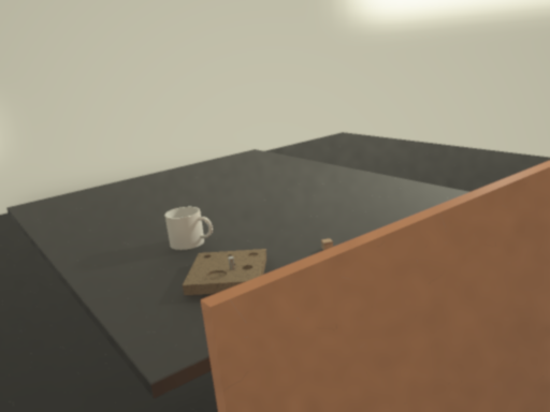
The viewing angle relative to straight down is 72°.
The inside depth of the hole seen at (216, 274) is 0.6 centimetres.
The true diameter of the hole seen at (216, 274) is 4.7 centimetres.
